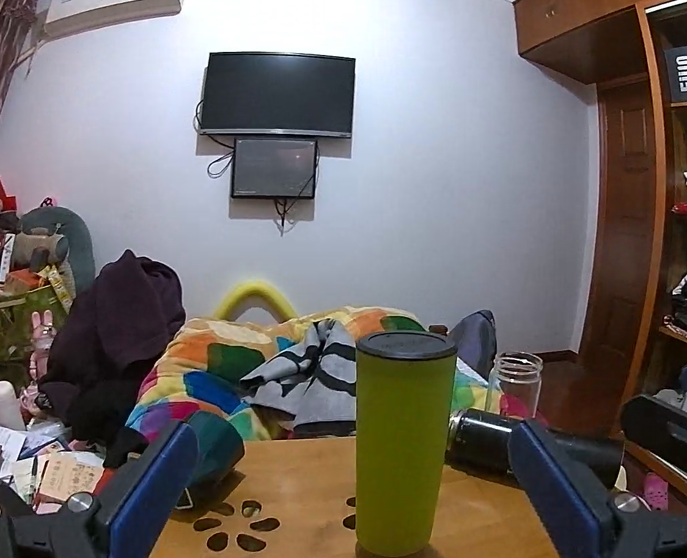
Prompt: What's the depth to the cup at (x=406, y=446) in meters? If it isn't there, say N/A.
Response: 0.21

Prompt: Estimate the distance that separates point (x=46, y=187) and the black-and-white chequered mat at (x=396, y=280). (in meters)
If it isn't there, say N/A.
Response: N/A

